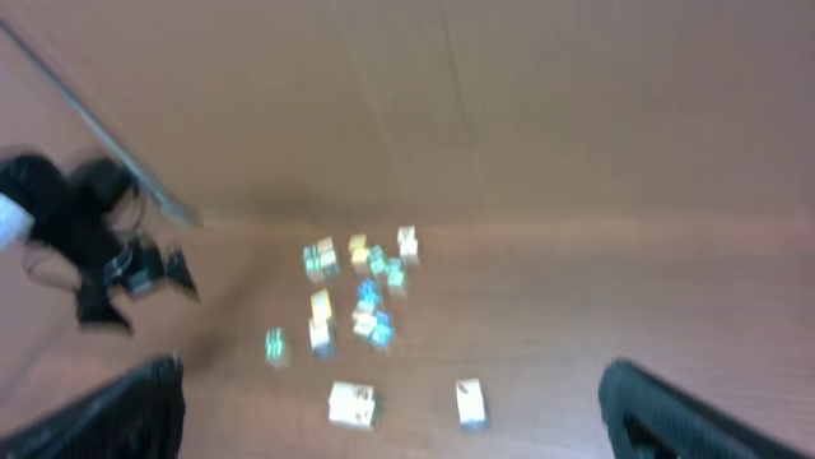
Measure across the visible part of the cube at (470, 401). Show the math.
Real span ≈ 6.4 cm
Edge pixels: (467, 380), (474, 430)
Span in the image = √((474 − 467)² + (430 − 380)²) = 50 px
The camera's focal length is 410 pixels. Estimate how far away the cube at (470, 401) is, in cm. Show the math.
Distance = focal length × real span / span in the image = 410 × 6.4 / 50 = 52.5 cm
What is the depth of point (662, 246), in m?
0.609
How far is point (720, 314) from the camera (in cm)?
51.7
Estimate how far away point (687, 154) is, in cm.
56.6
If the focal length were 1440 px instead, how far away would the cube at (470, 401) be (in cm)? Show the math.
Distance = focal length × real span / span in the image = 1440 × 6.4 / 50 = 184.3 cm
